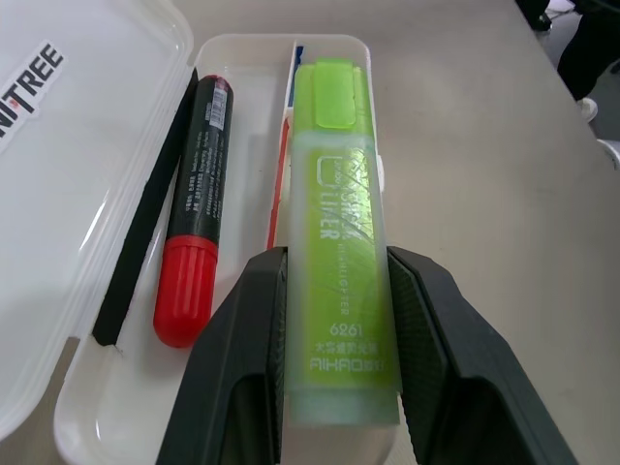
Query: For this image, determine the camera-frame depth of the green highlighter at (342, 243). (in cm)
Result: I'd estimate 9.1 cm.
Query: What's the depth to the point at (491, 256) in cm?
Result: Estimated at 14.2 cm.
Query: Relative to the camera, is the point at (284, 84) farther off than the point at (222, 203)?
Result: yes
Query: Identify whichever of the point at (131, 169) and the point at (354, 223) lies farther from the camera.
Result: The point at (131, 169) is further away.
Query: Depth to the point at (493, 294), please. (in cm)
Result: Roughly 13.3 cm.
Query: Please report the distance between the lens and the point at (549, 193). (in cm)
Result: The camera is 15.9 cm from the point at (549, 193).
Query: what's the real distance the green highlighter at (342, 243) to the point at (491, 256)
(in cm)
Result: Approximately 7.9 cm.
